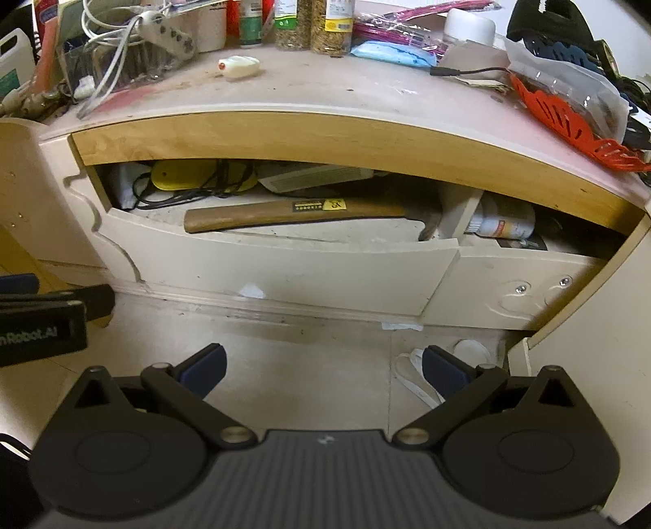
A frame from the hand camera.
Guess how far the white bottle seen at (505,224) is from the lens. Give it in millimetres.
339 millimetres
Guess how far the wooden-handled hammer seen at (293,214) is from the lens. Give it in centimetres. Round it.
35 centimetres
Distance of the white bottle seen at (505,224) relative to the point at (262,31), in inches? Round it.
19 inches
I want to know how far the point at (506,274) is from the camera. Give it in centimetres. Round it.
32 centimetres
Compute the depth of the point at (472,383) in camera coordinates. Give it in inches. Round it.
3 inches
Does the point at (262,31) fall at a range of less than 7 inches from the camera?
no
